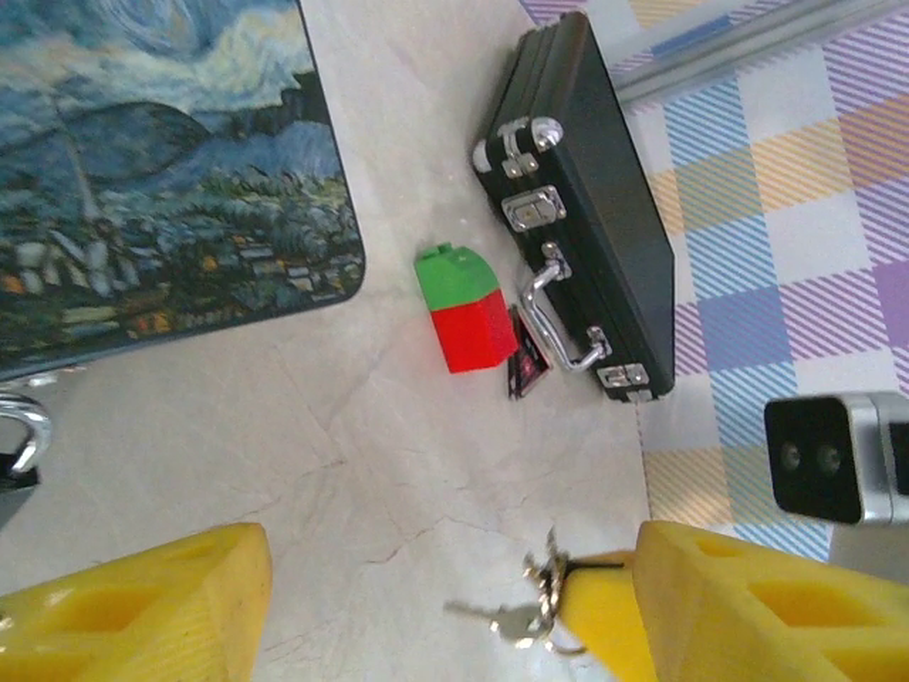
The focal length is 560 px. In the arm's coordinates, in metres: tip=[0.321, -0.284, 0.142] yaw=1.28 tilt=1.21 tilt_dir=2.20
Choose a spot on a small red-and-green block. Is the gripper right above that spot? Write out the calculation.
Small red-and-green block: at (459, 283)
Where the gripper would land: (80, 560)
Error right in the image ≈ 0.148 m
Error up in the image ≈ 0.140 m
Image right, in the arm's axes = (cos(yaw), sin(yaw)) = (cos(1.28), sin(1.28)) = (0.287, 0.958)
Image up, in the arm's axes = (-sin(yaw), cos(yaw)) = (-0.958, 0.287)
Move = error right × image right + error up × image up = 0.148 × (0.287, 0.958) + 0.140 × (-0.958, 0.287) = (-0.092, 0.182) m
Target = tip + move = (0.321, -0.284) + (-0.092, 0.182) = (0.229, -0.102) m
Length of the move = √((-0.092)² + 0.182²) = 0.204 m
Lined up (within 0.02 m)? 0.204 ≥ 0.02, so no
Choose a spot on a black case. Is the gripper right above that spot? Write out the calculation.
Black case: at (557, 164)
Where the gripper would land: (80, 560)
Error right in the image ≈ 0.204 m
Error up in the image ≈ 0.242 m
Image right, in the arm's axes = (cos(yaw), sin(yaw)) = (cos(1.28), sin(1.28)) = (0.287, 0.958)
Image up, in the arm's axes = (-sin(yaw), cos(yaw)) = (-0.958, 0.287)
Move = error right × image right + error up × image up = 0.204 × (0.287, 0.958) + 0.242 × (-0.958, 0.287) = (-0.173, 0.265) m
Target = tip + move = (0.321, -0.284) + (-0.173, 0.265) = (0.148, -0.019) m
Length of the move = √((-0.173)² + 0.265²) = 0.316 m
Lined up (within 0.02 m)? 0.316 ≥ 0.02, so no
